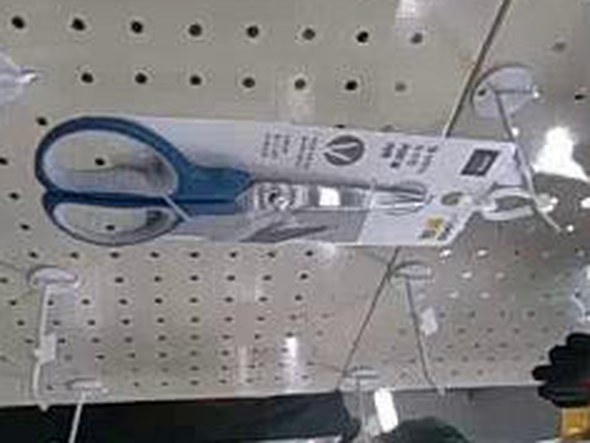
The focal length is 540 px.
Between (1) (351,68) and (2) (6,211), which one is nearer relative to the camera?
(1) (351,68)

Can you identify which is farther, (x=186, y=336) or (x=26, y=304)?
(x=186, y=336)

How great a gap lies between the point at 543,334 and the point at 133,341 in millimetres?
397

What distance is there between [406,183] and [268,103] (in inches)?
3.97

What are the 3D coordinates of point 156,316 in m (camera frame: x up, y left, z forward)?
(-0.081, 0.118, 0.449)

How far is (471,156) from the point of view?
0.811ft

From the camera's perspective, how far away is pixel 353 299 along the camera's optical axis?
466mm

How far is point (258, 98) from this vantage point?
1.014ft

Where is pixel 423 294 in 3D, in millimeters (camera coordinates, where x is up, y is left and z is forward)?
(-63, -109, 475)

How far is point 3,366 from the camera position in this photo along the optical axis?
0.475 meters

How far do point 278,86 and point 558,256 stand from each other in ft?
0.948

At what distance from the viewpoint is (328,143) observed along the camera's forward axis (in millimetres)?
232

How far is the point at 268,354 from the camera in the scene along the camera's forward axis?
51.7cm

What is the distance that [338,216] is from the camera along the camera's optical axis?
0.266 metres

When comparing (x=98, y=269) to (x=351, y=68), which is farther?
(x=98, y=269)

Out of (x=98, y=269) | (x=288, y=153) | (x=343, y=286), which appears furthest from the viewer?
(x=343, y=286)

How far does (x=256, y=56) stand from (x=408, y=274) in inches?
9.01

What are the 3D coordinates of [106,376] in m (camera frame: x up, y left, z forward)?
(-0.152, 0.185, 0.510)

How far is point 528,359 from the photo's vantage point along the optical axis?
587 millimetres

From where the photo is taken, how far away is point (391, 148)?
0.779 feet

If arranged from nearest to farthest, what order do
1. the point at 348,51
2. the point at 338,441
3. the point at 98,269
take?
1. the point at 348,51
2. the point at 98,269
3. the point at 338,441

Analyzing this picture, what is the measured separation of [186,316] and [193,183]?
244 millimetres

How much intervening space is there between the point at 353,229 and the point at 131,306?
0.774ft
